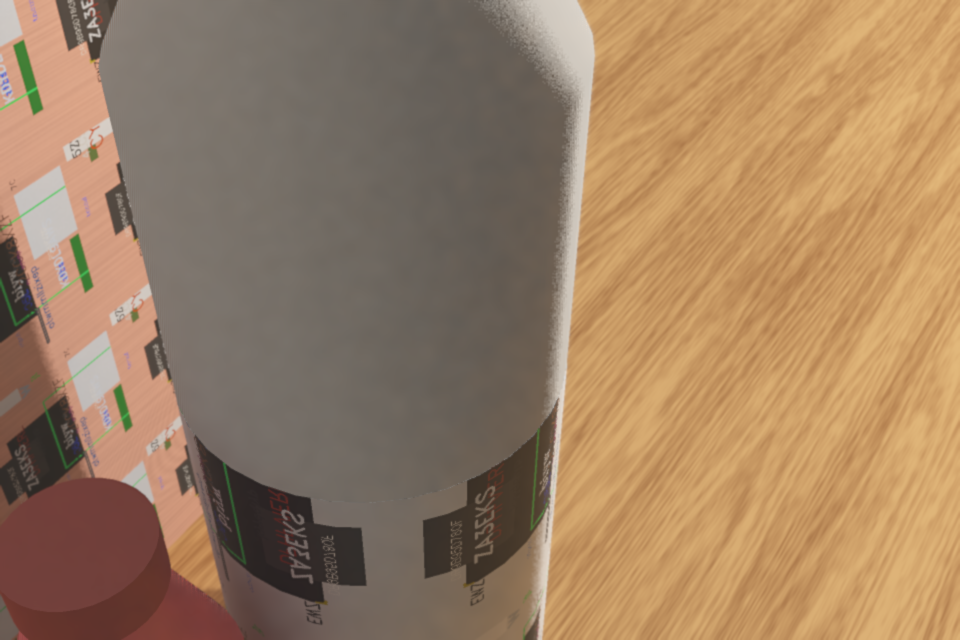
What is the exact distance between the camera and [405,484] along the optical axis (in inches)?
8.99

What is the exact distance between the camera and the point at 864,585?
1.318ft

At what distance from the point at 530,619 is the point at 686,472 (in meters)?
0.154

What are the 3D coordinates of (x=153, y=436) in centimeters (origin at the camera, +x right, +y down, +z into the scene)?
(-10.5, 3.8, 37.5)

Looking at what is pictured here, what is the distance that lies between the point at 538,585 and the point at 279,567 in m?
0.073

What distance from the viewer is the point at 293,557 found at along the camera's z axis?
247 mm

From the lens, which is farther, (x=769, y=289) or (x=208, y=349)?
(x=769, y=289)

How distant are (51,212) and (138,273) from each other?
0.043m

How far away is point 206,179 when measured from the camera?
182mm

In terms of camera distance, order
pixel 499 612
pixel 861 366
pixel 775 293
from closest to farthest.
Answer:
pixel 499 612 → pixel 861 366 → pixel 775 293

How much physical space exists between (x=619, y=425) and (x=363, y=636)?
20.9cm

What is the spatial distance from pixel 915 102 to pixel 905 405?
0.233 metres

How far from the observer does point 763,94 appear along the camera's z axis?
632 millimetres

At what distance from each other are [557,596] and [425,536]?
16.7 centimetres

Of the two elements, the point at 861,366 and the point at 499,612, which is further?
the point at 861,366

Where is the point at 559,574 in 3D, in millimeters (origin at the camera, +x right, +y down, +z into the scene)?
(28, 88, 403)

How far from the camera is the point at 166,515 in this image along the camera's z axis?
0.399 m

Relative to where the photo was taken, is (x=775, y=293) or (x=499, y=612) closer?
(x=499, y=612)

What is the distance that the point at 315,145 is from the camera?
0.176m

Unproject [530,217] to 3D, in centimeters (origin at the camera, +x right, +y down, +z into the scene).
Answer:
(0.9, -1.8, 20.0)

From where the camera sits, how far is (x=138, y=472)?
37.6 centimetres

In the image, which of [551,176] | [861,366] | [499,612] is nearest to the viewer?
[551,176]

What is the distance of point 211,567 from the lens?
403 mm
